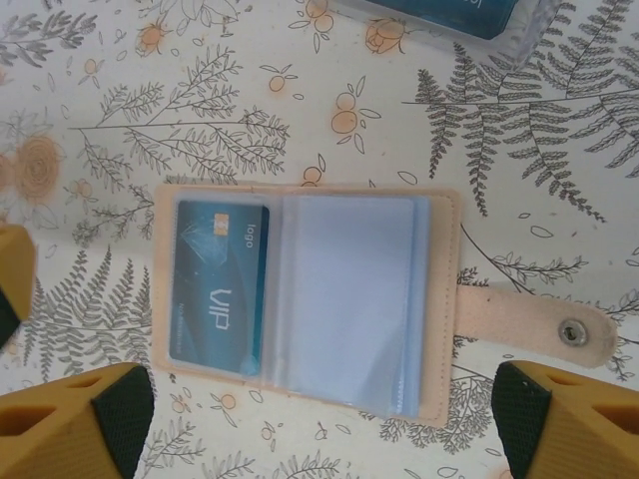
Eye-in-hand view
What is the distance between the camera and the spot at pixel (394, 190)?
Options: 7.2 inches | 14.5 inches | 3.5 inches

7.2 inches

Let me know the depth of the spot at pixel (540, 231).
Options: 6.4 inches | 3.7 inches

6.4 inches

Please tell me the depth of the spot at pixel (66, 417) as seen from the camera.
Options: 4.8 inches | 8.9 inches | 2.6 inches

2.6 inches

Check whether the distance from the camera to the spot at pixel (308, 355) is below 4 inches.
Options: Yes | No

No

Roughly how far is the spot at pixel (394, 190) from the spot at pixel (420, 177) in the actual scene?
Options: 1.0 inches | 0.5 inches

0.5 inches

dist the spot at pixel (66, 417) to the spot at pixel (348, 341)?
Options: 20.1 inches | 2.7 inches | 10.4 inches | 5.3 inches

5.3 inches

depth of the spot at pixel (420, 177)
Options: 2.6 inches | 11.6 inches | 7.0 inches | 4.2 inches

7.0 inches

From the camera's point of view, is the spot at pixel (44, 291) more than 6 inches away?
Options: Yes | No

Yes

